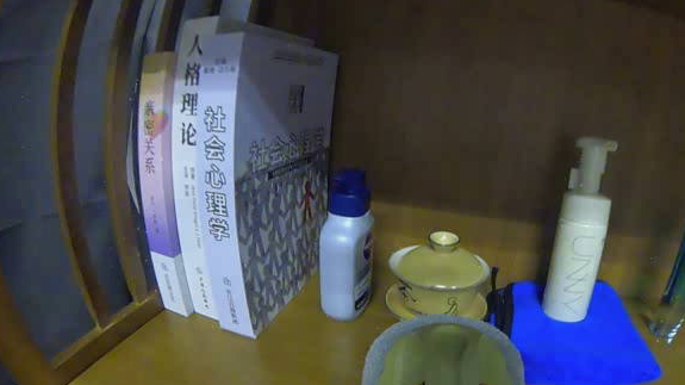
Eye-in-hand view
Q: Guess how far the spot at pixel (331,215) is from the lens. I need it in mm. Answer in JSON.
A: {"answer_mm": 301}
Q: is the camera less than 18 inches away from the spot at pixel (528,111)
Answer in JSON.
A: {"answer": true}
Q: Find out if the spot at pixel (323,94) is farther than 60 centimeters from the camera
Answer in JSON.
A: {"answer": false}
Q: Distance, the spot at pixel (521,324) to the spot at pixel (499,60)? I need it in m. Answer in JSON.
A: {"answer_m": 0.282}
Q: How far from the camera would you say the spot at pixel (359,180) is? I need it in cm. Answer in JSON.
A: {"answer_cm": 29.9}
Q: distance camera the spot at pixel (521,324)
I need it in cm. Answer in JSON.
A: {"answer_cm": 27.4}
